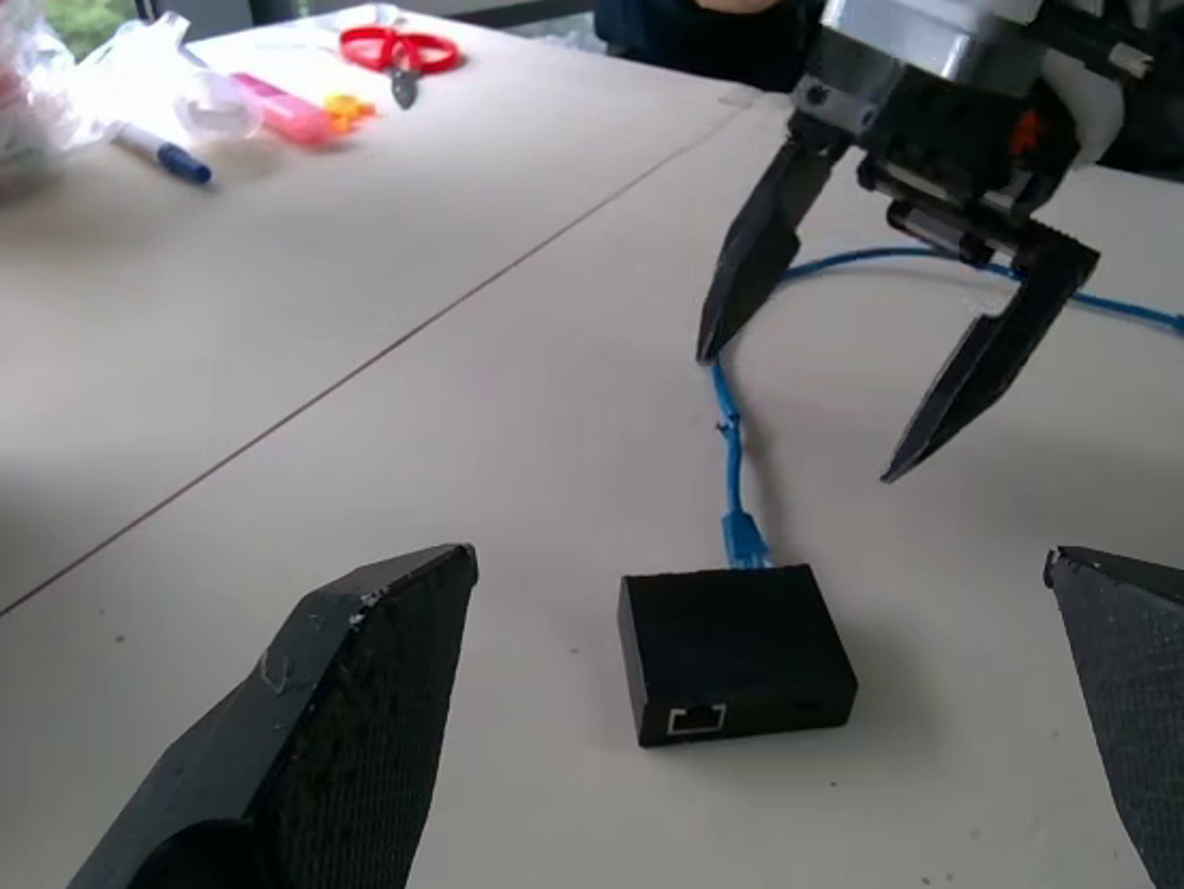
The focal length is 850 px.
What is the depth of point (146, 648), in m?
0.230
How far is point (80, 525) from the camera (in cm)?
26.4
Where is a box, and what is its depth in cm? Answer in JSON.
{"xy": [733, 652], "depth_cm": 22.0}
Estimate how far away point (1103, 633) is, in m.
0.091
